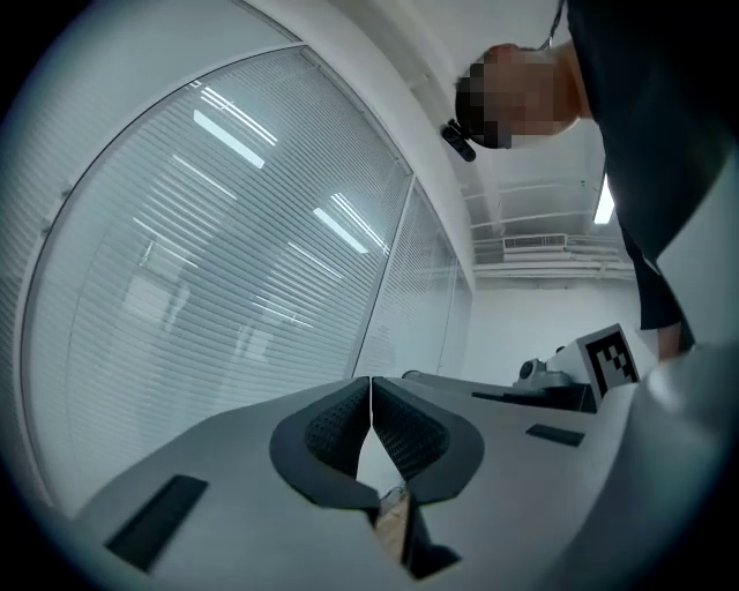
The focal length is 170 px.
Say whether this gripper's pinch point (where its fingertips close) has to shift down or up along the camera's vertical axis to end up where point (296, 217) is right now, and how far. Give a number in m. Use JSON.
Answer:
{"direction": "up", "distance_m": 0.299}

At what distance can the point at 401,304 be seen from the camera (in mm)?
956

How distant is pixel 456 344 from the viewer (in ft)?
6.295

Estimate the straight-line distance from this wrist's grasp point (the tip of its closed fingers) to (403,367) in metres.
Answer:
1.000

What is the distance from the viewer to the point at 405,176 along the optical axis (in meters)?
1.003

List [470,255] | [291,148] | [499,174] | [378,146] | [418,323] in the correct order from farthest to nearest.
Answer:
[470,255]
[499,174]
[418,323]
[378,146]
[291,148]

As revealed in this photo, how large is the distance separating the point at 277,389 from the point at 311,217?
572mm

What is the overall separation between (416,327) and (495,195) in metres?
2.292

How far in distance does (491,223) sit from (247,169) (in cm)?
294.9

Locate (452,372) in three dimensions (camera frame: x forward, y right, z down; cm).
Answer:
(185.6, 97.1, 91.7)

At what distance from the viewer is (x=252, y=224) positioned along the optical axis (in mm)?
407

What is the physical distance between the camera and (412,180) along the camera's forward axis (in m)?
1.044

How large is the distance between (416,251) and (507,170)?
1.977 meters

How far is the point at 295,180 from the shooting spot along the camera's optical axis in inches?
19.10

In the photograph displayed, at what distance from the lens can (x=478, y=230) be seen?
2565 mm

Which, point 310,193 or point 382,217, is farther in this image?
point 382,217

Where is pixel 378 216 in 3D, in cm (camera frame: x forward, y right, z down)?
(79.4, 3.9, -37.8)

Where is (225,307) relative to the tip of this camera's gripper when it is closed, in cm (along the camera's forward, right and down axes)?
(26.0, -37.5, -2.1)

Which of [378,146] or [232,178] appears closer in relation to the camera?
[232,178]

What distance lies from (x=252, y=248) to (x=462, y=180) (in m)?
2.698

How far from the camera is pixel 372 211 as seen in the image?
76.5 centimetres

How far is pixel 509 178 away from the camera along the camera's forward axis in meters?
1.638

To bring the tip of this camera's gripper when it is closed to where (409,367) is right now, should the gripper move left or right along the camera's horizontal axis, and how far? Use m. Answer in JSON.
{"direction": "right", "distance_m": 0.247}

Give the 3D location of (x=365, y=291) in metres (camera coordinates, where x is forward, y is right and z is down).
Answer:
(0.746, -0.019, -0.015)

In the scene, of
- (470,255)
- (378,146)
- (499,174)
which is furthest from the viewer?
(470,255)

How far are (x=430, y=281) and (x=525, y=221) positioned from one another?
241.8 cm

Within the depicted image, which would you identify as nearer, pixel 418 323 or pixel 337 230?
pixel 337 230
